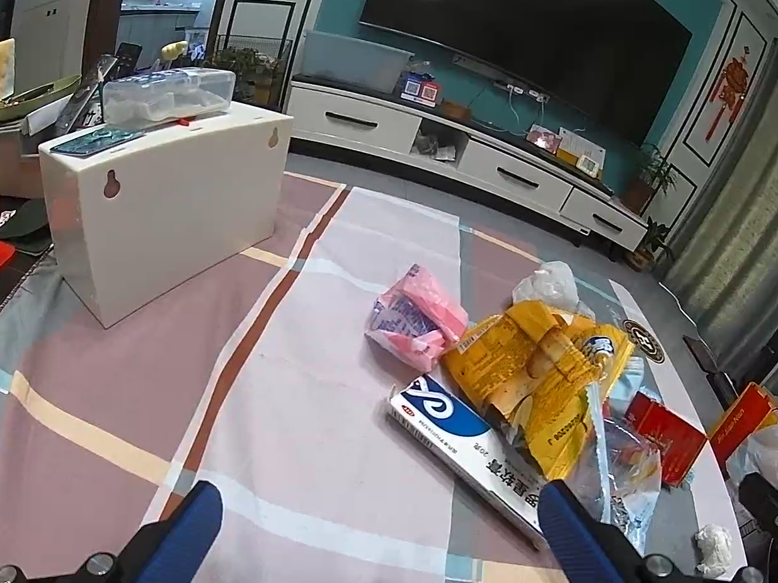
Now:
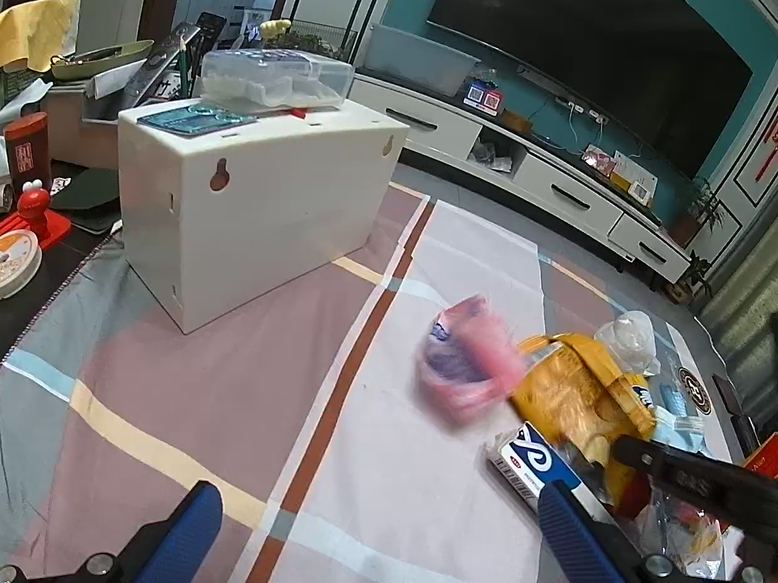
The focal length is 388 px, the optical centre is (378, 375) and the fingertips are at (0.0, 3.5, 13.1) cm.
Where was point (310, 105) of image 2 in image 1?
[196, 113]
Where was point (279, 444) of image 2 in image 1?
[181, 412]
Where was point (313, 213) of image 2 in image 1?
[211, 209]
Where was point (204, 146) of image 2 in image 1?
[95, 162]
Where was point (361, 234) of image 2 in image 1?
[265, 224]
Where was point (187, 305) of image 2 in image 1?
[102, 301]
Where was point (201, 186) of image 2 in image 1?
[96, 195]
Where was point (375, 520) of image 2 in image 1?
[270, 473]
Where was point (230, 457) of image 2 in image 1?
[139, 426]
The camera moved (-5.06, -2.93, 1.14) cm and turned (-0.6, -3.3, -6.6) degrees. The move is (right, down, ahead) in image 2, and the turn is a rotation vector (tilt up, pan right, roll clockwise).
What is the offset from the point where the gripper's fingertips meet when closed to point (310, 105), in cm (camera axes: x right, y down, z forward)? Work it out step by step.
In image 1: (196, 113)
Lens distortion: too large to triangulate
Depth ~ 19.4 cm
Right of the camera ~ -4.2 cm
Down from the camera ~ -16.7 cm
From the fingertips = (right, down, depth) - fingertips = (-4.2, -16.7, 19.4) - (0.0, 3.5, 13.1) = (-4.2, -20.2, 6.3) cm
Would the fingertips close on that exact spot? no
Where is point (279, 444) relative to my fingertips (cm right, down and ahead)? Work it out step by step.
In image 1: (181, 412)
Lens distortion: too large to triangulate
Depth ~ 19.3 cm
Right of the camera ~ -5.1 cm
Down from the camera ~ 3.6 cm
From the fingertips = (right, down, depth) - fingertips = (-5.1, 3.6, 19.3) - (0.0, 3.5, 13.1) = (-5.1, 0.1, 6.2) cm
Would the fingertips close on that exact spot? no
